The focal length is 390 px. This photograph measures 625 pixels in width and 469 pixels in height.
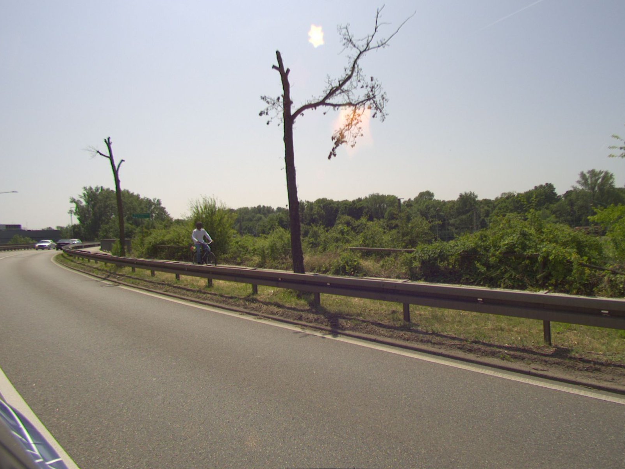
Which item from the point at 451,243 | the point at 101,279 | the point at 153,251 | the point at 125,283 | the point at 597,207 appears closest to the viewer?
the point at 597,207

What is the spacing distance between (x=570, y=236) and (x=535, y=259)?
0.89 meters

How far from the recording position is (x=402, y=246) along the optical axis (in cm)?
1251

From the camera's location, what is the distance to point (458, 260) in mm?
9418

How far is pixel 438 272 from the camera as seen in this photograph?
973cm

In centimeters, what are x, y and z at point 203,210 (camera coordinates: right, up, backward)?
(-519, 110, -1889)

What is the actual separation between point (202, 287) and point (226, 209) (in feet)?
26.2

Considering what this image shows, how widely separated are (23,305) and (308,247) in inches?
324

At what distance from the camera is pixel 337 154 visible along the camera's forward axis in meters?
9.66

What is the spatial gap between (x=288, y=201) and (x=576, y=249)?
602 centimetres

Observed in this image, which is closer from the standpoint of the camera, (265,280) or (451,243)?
(265,280)

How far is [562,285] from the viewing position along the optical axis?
784cm

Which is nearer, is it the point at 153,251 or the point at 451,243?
the point at 451,243

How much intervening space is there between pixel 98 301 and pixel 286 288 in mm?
5240

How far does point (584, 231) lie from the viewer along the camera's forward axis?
870 centimetres

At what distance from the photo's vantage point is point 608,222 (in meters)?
9.00

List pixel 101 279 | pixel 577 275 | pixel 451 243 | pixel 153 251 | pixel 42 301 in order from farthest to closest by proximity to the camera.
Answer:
pixel 153 251 → pixel 101 279 → pixel 451 243 → pixel 42 301 → pixel 577 275

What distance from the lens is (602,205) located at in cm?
825

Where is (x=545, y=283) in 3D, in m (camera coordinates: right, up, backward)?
(4.86, -0.99, -7.93)

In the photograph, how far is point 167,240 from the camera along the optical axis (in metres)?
20.6

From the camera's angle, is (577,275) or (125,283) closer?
(577,275)

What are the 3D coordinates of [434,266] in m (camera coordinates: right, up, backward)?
(3.09, -0.79, -9.75)

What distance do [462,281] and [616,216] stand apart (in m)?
3.58
